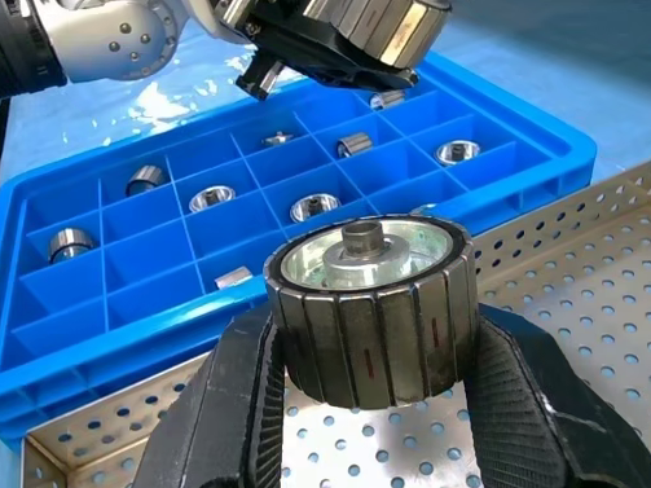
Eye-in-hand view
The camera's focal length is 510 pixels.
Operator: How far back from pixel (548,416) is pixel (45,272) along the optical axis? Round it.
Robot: 25 centimeters
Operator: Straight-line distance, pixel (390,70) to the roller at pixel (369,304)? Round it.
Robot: 11 centimeters
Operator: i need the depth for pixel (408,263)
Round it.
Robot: 8 centimeters
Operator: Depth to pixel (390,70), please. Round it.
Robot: 17 centimeters
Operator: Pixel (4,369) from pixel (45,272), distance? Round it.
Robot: 8 centimeters
